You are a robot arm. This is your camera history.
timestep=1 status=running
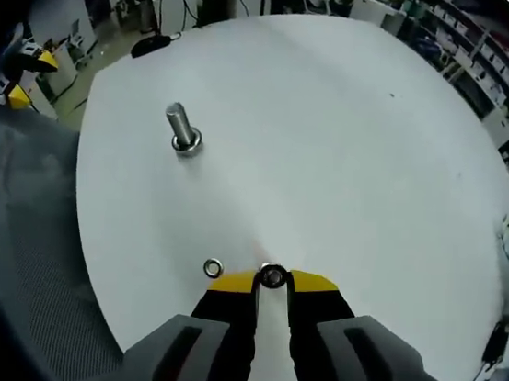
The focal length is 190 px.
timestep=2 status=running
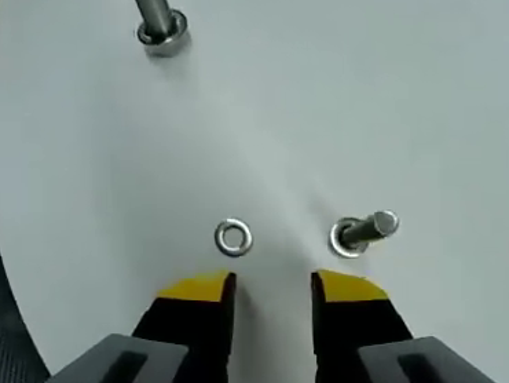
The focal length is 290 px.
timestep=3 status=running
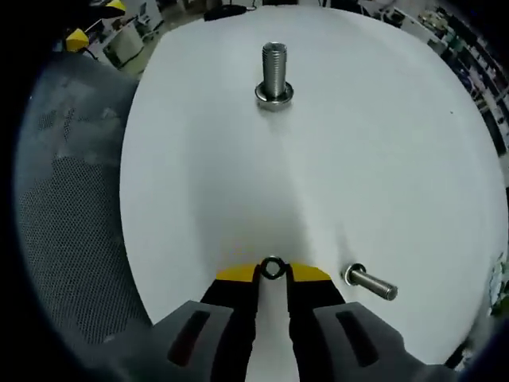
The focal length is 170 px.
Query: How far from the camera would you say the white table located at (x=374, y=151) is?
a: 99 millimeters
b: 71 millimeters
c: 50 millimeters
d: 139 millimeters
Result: d: 139 millimeters
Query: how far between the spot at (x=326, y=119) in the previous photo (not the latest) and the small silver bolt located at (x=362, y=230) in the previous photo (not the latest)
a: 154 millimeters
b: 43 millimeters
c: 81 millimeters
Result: c: 81 millimeters
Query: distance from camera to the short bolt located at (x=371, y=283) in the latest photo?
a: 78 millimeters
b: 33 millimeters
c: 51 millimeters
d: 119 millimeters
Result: a: 78 millimeters
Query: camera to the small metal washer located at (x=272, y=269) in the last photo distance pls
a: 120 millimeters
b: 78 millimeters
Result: a: 120 millimeters
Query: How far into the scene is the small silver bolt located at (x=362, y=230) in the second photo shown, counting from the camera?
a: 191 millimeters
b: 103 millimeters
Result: b: 103 millimeters
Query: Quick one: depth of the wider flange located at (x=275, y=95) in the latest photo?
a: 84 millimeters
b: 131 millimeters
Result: b: 131 millimeters
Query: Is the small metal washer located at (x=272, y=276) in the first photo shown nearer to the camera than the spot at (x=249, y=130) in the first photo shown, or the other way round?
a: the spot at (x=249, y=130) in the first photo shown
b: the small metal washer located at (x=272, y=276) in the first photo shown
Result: b: the small metal washer located at (x=272, y=276) in the first photo shown
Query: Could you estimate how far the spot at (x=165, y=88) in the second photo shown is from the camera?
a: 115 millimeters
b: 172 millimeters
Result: b: 172 millimeters
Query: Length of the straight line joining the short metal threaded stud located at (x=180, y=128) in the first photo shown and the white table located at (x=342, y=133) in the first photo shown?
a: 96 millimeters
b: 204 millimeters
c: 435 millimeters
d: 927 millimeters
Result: b: 204 millimeters
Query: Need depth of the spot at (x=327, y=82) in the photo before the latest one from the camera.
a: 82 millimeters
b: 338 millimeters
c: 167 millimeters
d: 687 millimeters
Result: c: 167 millimeters
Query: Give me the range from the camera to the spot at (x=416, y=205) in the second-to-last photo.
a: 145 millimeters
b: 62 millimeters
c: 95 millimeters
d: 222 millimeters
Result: a: 145 millimeters
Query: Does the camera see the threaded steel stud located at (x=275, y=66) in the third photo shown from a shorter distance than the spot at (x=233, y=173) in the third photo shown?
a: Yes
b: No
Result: a: Yes
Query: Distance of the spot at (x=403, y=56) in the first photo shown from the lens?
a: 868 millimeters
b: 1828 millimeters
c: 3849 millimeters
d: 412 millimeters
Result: d: 412 millimeters
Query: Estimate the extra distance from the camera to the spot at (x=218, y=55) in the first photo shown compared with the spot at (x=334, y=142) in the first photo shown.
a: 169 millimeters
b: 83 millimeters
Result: b: 83 millimeters
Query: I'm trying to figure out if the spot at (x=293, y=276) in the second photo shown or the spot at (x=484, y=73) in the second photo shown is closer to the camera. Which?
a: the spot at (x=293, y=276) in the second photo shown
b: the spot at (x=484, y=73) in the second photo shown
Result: a: the spot at (x=293, y=276) in the second photo shown
